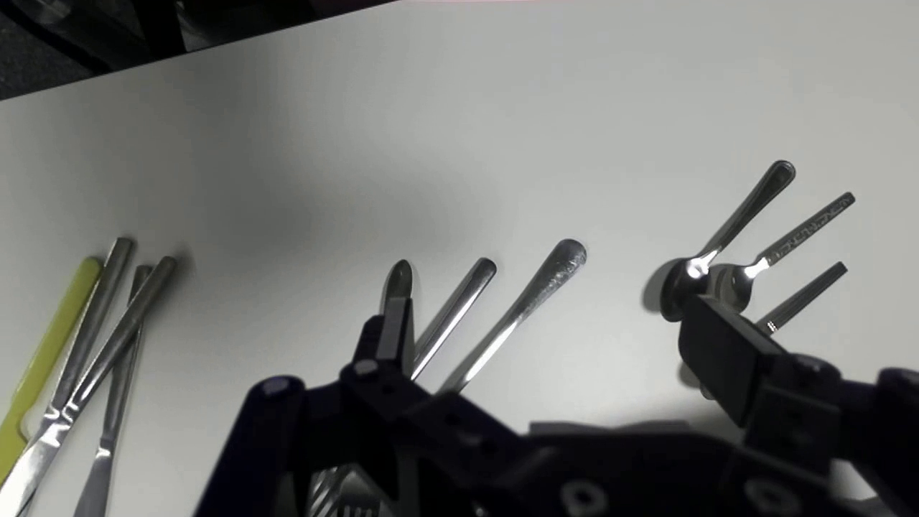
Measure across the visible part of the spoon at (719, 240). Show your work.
Real span ~ 13.4 cm
Edges: (661, 312), (785, 160)
Span in the image = sqrt((785 - 661)**2 + (312 - 160)**2) = 196 px
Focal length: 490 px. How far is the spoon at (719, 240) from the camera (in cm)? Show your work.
Distance = focal length * real span / span in the image = 490 * 13.4 / 196 = 33.5 cm
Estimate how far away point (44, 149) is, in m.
0.31
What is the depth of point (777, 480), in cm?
7.2
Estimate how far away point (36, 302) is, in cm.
30.8
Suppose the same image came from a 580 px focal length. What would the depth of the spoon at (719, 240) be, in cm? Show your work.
Distance = focal length * real span / span in the image = 580 * 13.4 / 196 = 39.7 cm
